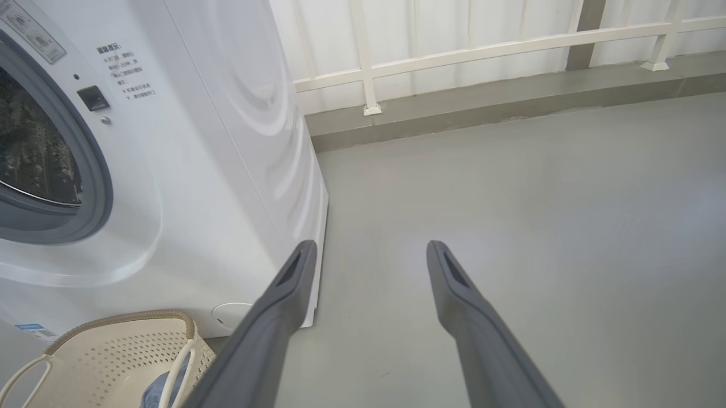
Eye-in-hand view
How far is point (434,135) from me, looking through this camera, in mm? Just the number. 1071
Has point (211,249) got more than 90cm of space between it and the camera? nope
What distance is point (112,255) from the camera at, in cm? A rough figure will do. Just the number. 40
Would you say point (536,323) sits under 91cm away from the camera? yep
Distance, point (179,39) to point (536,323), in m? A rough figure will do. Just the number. 0.63
